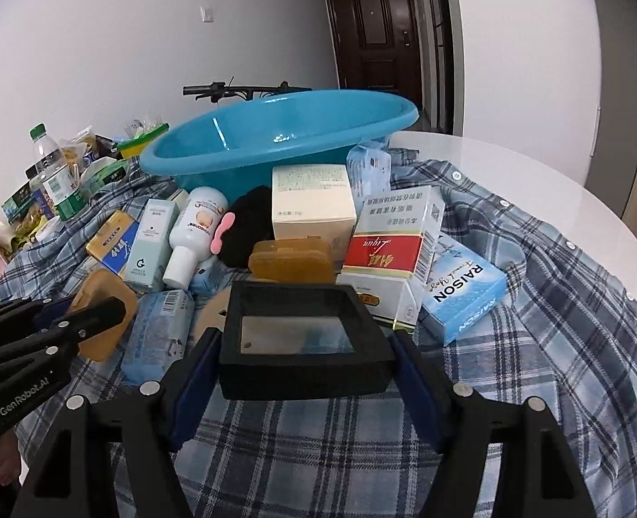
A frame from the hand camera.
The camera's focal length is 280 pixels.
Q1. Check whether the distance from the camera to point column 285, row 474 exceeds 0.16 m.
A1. No.

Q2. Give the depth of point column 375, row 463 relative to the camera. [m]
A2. 0.114

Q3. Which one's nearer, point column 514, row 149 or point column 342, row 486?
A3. point column 342, row 486

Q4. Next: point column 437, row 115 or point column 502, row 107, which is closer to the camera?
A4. point column 502, row 107

